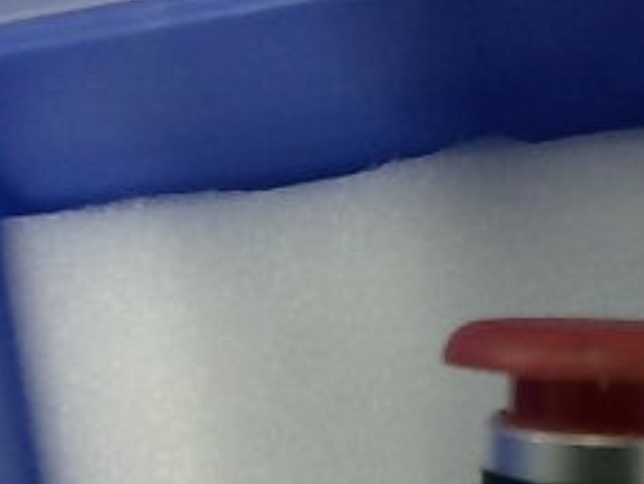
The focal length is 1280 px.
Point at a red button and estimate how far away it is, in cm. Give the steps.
Position in the image: (590, 377)
Opposite edges: (606, 319), (606, 432)
Apparent size = 432 − 319 = 113 px
True size ≈ 1.2 cm
Distance from the camera = focal length × true size ÷ apparent size = 1280 × 1.2 ÷ 113 = 13.6 cm
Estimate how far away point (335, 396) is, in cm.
22.1
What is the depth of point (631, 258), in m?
0.222
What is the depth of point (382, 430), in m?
0.221
